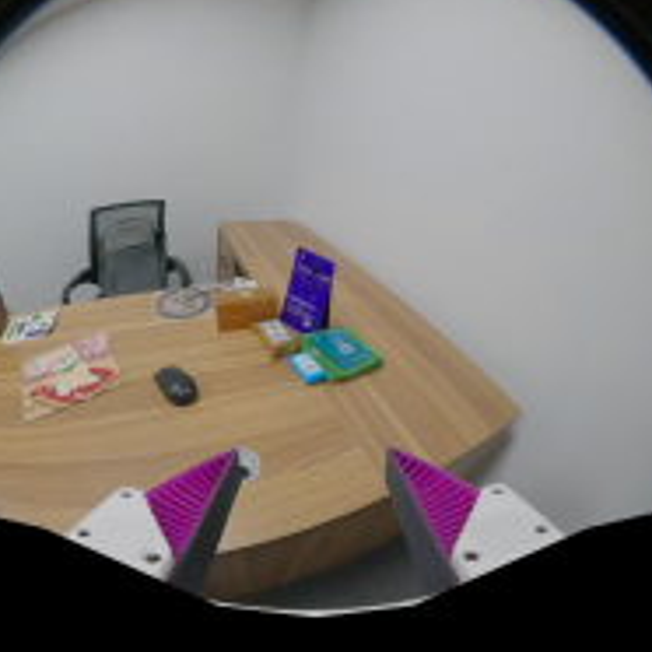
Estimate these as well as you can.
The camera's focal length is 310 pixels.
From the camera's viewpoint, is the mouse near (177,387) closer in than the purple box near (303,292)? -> yes
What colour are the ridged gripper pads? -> The ridged gripper pads are magenta.
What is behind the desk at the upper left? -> An office chair
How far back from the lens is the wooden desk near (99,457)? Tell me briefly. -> 35.6 cm.
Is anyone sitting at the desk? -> No, nobody is.
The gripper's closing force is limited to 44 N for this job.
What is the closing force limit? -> The closing force limit is 44 N.
